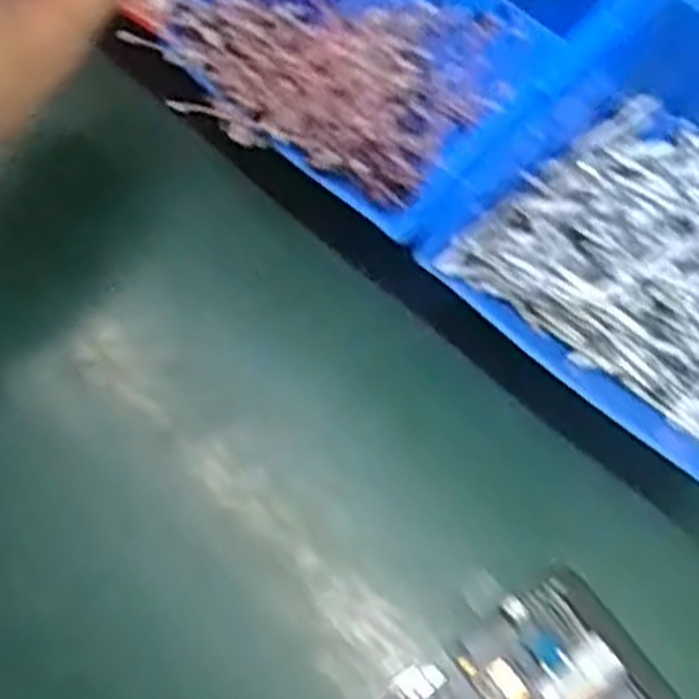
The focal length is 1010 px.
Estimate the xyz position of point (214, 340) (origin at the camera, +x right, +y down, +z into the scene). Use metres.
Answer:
(-0.048, -0.003, 0.362)

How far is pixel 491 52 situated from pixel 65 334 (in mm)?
197

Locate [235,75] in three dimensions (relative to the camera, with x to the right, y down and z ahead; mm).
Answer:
(-39, -93, 337)

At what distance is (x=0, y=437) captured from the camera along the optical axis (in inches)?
13.81

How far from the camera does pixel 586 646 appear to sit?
296mm

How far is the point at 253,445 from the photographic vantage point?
347 mm

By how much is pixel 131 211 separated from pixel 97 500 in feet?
0.373

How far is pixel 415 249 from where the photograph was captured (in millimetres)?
325

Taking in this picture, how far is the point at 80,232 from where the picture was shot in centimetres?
38.9

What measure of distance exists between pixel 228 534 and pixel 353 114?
0.146m

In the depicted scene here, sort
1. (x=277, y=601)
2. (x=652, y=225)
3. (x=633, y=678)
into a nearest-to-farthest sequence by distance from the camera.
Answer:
(x=633, y=678) → (x=277, y=601) → (x=652, y=225)

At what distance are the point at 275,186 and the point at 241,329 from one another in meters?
0.058

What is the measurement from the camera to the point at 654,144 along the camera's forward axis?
378 mm

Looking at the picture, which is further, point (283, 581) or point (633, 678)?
point (283, 581)

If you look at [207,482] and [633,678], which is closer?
[633,678]

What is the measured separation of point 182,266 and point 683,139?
196mm

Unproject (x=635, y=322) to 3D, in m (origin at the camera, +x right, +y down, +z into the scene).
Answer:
(0.096, -0.009, 0.341)

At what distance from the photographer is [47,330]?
1.225 ft

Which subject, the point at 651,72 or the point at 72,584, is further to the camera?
the point at 651,72

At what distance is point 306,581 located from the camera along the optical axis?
0.328 m

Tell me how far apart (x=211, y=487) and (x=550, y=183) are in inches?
6.32

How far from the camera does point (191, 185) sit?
386mm

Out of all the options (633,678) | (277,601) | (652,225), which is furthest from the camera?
(652,225)
